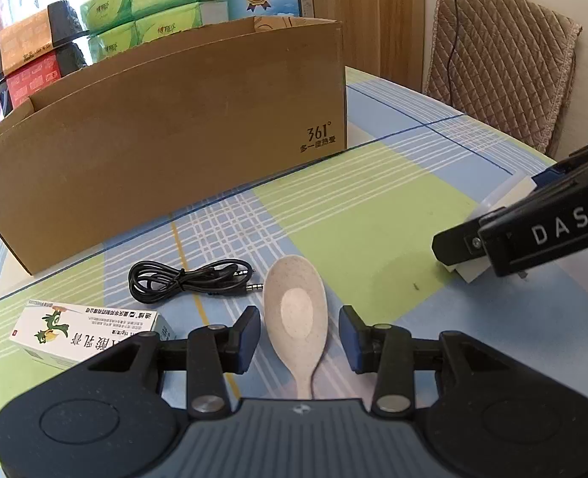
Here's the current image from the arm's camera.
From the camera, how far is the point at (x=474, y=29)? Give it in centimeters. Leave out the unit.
58.3

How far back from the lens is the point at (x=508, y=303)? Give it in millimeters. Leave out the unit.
159

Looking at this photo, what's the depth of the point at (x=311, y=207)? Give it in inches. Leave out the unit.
9.8

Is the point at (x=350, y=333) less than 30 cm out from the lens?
Yes

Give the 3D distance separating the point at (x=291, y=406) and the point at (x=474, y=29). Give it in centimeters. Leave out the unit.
90.4

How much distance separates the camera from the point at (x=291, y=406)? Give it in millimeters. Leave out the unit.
61

